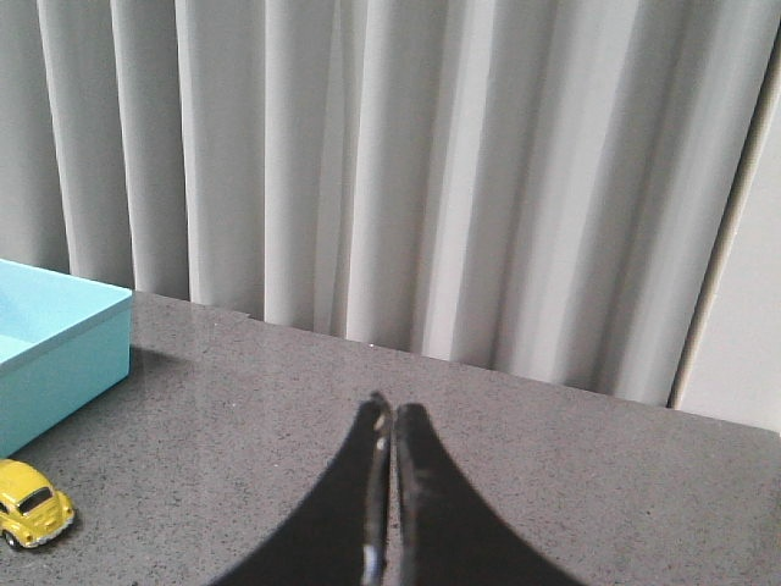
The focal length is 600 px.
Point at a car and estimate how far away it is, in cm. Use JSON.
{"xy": [37, 512], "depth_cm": 46.0}
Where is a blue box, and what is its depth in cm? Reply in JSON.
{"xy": [57, 377], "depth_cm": 57.3}
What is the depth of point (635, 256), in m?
0.707
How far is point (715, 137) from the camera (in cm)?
61.4
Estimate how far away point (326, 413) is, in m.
0.653
